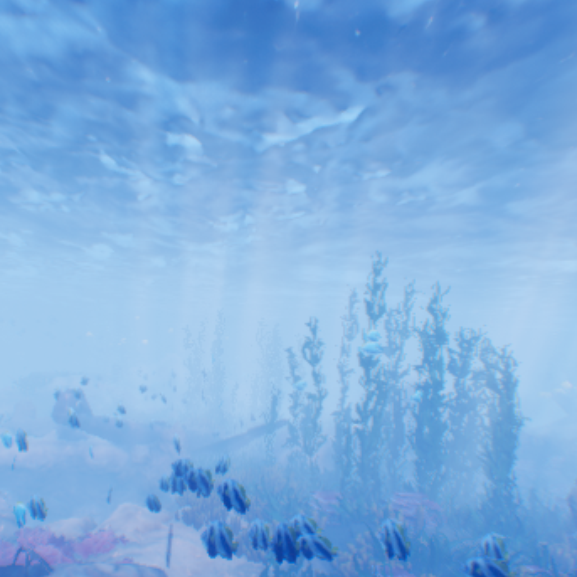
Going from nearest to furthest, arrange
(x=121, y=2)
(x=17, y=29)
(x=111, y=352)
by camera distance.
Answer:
1. (x=121, y=2)
2. (x=17, y=29)
3. (x=111, y=352)

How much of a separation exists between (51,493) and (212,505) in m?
12.4

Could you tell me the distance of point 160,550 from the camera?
13.2m

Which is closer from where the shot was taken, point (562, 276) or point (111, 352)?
point (562, 276)

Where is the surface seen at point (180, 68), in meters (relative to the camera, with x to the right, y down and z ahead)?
(-2.92, -5.70, 14.41)

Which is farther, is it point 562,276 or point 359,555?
point 562,276

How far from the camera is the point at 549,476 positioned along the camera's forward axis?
2649 centimetres

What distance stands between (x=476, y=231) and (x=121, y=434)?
68.2 feet

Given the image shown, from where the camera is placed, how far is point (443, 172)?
21449 millimetres

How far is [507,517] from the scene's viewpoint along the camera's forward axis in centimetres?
1498

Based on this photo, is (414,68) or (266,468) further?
(266,468)

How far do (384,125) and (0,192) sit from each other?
61.9 feet

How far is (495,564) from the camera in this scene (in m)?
7.53

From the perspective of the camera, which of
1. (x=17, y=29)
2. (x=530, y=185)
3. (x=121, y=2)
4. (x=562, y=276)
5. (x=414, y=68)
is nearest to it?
(x=121, y=2)

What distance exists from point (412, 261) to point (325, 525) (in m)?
25.6

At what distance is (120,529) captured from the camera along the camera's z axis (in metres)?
14.2

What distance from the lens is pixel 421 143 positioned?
1892 cm

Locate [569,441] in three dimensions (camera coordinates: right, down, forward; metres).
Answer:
(14.95, 8.48, 30.69)

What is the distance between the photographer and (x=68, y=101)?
1627cm

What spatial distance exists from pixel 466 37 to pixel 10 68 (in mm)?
11555

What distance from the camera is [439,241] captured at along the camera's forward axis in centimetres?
3215

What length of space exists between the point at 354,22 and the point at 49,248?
107ft

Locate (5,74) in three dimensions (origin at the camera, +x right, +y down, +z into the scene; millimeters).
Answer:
(-7975, -5929, 14751)
